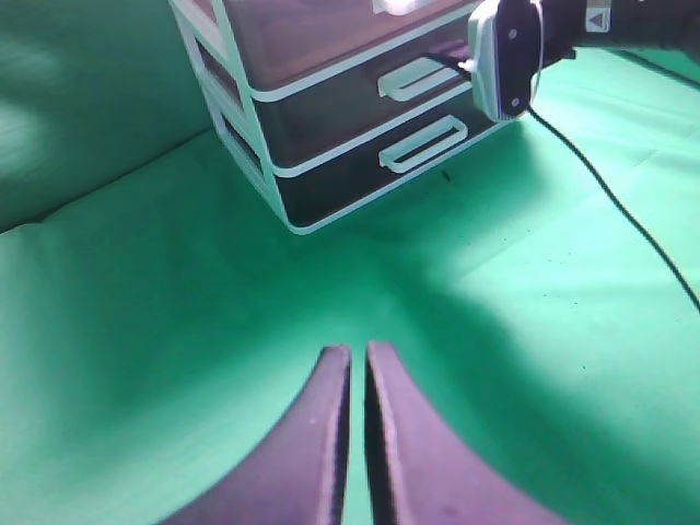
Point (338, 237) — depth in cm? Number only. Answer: 61.3
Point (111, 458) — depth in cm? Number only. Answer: 47.9
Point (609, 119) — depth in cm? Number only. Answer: 68.8
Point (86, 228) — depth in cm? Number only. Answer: 65.1
